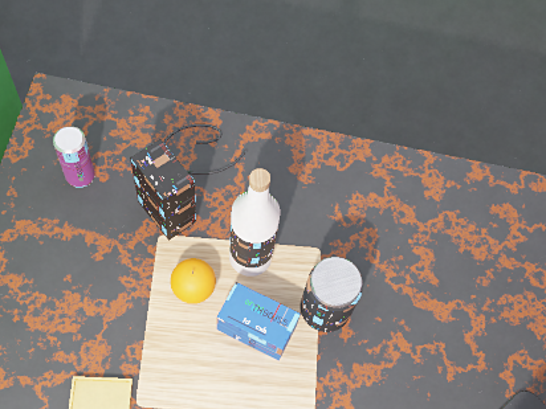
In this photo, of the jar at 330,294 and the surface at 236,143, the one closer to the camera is the jar at 330,294.
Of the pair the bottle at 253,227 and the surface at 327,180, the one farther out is the surface at 327,180.
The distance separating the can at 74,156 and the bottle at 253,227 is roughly 0.35 m.
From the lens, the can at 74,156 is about 1.36 m away.
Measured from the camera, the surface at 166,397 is 1.31 m away.
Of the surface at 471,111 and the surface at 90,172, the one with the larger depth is the surface at 471,111.
